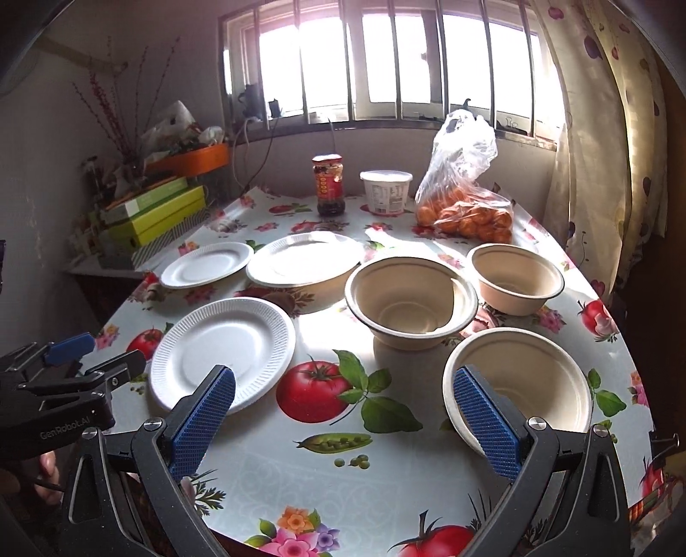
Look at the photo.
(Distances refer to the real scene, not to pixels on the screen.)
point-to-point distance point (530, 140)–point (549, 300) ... 598 millimetres.
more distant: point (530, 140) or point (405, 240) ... Point (530, 140).
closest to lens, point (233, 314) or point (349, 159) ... Point (233, 314).
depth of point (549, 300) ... 288 millimetres.
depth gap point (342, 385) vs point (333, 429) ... 35 millimetres.
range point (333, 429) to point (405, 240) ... 356 millimetres.
